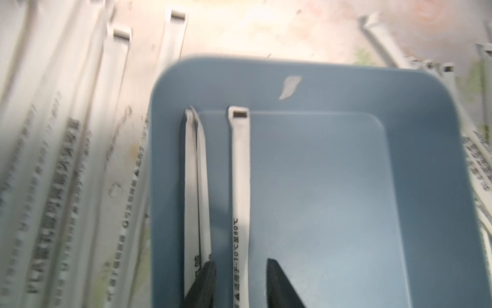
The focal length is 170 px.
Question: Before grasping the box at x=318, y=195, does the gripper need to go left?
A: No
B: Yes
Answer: A

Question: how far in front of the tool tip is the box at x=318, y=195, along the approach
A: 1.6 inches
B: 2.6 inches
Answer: A

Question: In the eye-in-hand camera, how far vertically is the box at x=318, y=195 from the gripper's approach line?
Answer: 0.5 inches up

